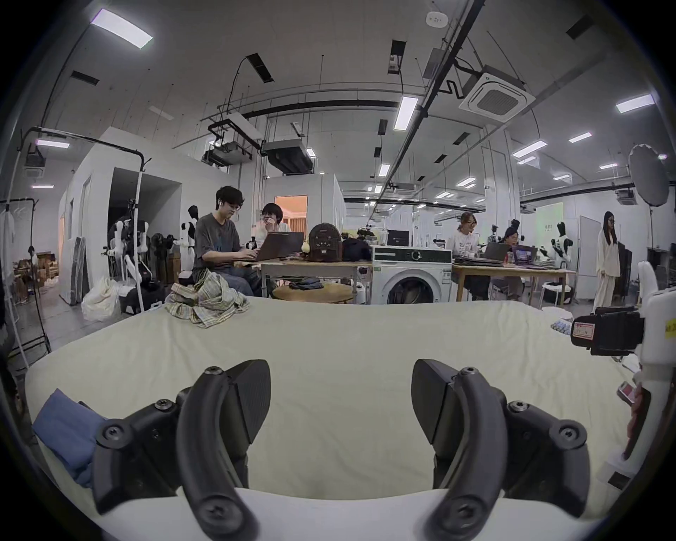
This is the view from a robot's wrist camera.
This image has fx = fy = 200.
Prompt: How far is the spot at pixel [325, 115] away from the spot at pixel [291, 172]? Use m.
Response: 2.14 metres

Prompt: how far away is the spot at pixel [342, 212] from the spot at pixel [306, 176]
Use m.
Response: 1.99 metres

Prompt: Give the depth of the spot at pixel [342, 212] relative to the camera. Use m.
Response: 7.30 metres

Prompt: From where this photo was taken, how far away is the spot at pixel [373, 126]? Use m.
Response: 5.55 metres

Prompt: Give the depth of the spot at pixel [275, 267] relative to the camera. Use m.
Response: 1.49 metres

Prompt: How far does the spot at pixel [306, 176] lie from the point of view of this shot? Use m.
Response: 5.93 metres

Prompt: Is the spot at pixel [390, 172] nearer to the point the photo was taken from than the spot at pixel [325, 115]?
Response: no

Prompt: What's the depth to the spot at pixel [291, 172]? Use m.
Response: 5.79 metres

